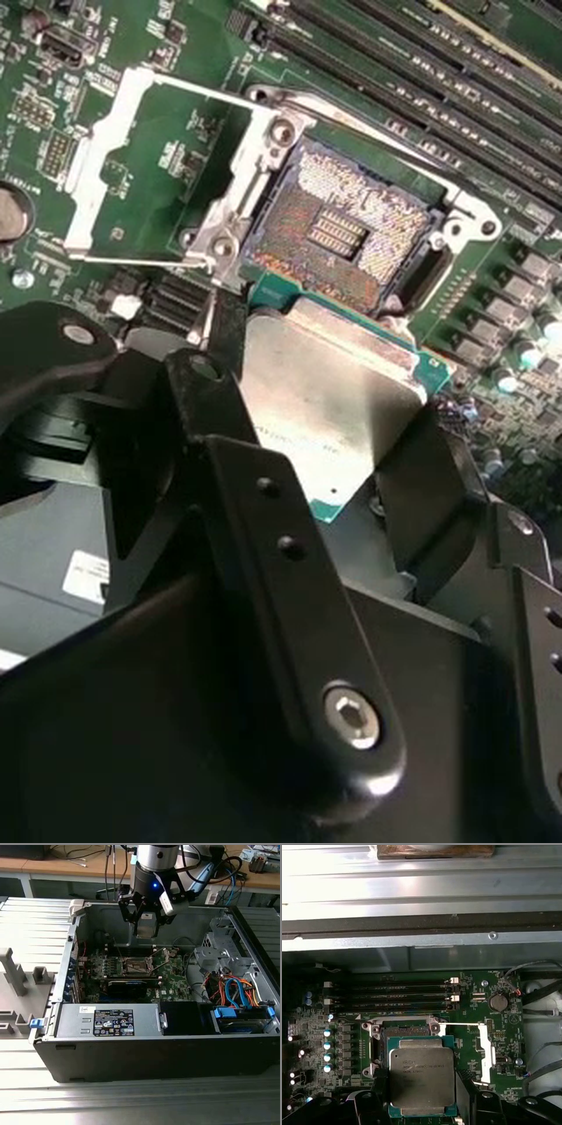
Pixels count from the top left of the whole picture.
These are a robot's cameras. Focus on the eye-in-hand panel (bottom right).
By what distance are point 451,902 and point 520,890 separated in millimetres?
93

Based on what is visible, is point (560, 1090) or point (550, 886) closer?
point (560, 1090)

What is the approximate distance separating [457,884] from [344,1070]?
27.7cm

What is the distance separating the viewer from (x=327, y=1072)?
0.268m

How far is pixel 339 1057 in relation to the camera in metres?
0.270

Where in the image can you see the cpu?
(421,1081)

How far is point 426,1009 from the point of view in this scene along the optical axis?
0.279 metres

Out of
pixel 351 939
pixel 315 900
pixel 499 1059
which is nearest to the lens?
pixel 351 939

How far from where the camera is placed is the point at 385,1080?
13.4cm

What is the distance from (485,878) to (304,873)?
246mm

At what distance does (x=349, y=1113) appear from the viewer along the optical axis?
9.7 centimetres

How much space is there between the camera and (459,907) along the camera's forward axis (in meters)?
0.310

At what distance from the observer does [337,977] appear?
0.279m

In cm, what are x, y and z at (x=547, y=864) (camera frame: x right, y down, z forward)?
(16.9, -16.2, 32.0)

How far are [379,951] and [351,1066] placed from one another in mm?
158

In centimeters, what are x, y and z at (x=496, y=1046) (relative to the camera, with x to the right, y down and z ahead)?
(8.9, 7.4, 27.9)

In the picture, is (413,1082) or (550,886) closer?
(413,1082)

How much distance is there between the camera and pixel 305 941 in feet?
0.437
